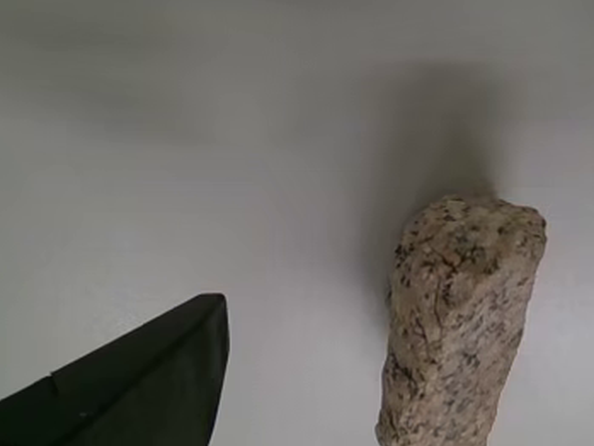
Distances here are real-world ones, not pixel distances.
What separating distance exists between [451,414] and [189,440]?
0.05 metres

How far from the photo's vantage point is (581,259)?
0.15 metres

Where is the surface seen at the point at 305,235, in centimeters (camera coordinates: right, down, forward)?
(0.2, 0.3, 14.5)

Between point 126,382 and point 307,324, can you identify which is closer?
point 126,382

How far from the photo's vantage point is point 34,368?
0.16 metres

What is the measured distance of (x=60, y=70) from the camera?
13.2cm

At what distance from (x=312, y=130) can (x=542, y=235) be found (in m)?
0.05

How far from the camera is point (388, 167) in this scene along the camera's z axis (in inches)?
5.48

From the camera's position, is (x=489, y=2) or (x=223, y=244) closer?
(x=489, y=2)

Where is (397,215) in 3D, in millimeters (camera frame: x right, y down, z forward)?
(22, -2, 144)

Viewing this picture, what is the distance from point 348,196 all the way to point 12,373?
0.285 ft

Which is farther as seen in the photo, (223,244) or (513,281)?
(223,244)

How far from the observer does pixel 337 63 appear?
5.12 inches

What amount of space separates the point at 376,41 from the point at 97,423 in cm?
8.8

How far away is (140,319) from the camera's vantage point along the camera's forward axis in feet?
0.51

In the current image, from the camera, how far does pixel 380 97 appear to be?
13.3 cm

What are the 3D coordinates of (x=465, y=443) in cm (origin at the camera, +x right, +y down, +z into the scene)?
(3.5, 4.5, 13.5)

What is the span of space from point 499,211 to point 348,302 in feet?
0.16

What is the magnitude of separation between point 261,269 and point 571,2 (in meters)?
0.09

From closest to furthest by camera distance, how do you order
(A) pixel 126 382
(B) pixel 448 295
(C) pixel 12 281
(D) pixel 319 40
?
(A) pixel 126 382, (B) pixel 448 295, (D) pixel 319 40, (C) pixel 12 281

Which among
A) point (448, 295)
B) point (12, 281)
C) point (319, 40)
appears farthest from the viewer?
point (12, 281)

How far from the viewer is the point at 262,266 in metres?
0.15

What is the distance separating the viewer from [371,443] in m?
0.17
